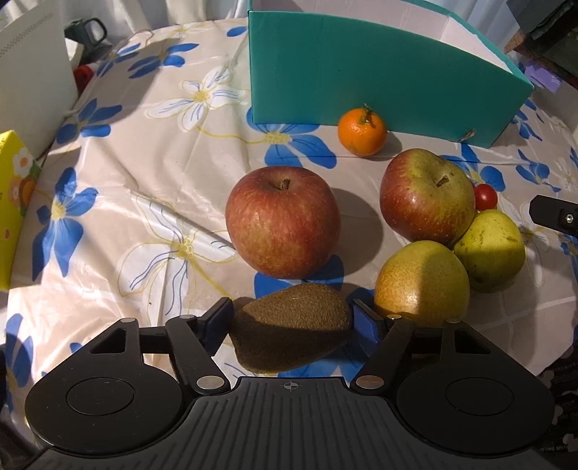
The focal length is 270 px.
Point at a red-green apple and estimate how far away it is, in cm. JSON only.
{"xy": [428, 197], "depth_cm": 14.1}
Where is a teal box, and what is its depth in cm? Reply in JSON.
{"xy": [361, 76], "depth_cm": 18.0}
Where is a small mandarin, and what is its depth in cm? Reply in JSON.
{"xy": [362, 131], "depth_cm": 19.2}
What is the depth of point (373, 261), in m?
0.181
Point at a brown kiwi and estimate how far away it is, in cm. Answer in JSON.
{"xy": [291, 327], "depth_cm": 11.6}
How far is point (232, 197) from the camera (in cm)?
14.3
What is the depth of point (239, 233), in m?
0.135
